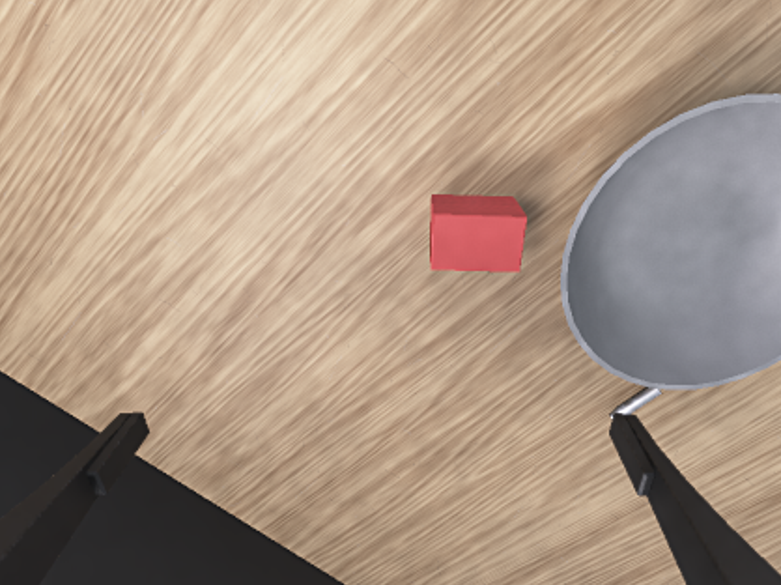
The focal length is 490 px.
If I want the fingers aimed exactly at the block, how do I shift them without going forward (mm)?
33 to the right, 3 up
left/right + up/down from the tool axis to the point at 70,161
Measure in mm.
159 to the left, 26 up
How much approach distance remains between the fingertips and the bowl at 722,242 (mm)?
151
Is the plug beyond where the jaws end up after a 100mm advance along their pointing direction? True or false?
true
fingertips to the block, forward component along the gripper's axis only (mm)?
118
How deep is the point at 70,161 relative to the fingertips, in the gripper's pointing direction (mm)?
153
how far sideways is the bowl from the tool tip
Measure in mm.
164 to the right
